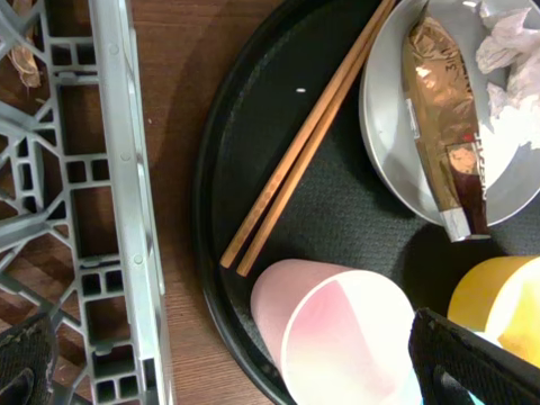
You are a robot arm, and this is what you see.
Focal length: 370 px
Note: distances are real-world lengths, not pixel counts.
1. I'd like to know the distance between the spot at pixel (x=66, y=27) and the spot at pixel (x=494, y=101). Roughly is fine.
33 centimeters.
2. Can the camera see the pink cup right now? Return a boolean.
True
3. Is the spot at pixel (x=393, y=212) farther from the camera than the round black tray at (x=241, y=113)? Return a boolean. Answer n/a if you can't see it.
True
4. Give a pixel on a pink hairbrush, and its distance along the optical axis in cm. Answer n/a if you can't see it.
n/a
5. Depth to the spot at pixel (x=57, y=30), please. Roughly is fine.
21 centimeters.
